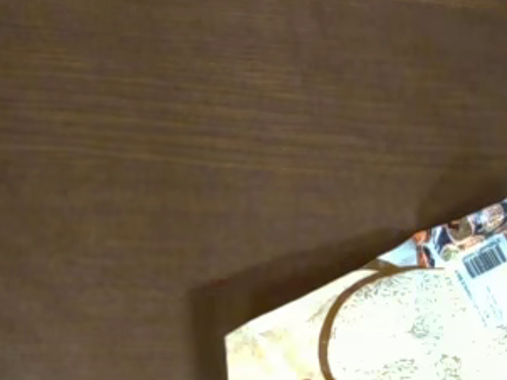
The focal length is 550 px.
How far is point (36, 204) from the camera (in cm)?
30.6
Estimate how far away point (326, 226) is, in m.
0.33
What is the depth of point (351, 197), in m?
0.33
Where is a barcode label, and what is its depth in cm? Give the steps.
Location: (480, 263)
Opposite edges: (467, 269), (503, 251)
Size in the image = √((503 - 467)² + (269 - 251)²) = 40 px
True size ≈ 2.4 cm
Depth = focal length × true size / size in the image = 550 × 2.4 / 40 = 33.0 cm
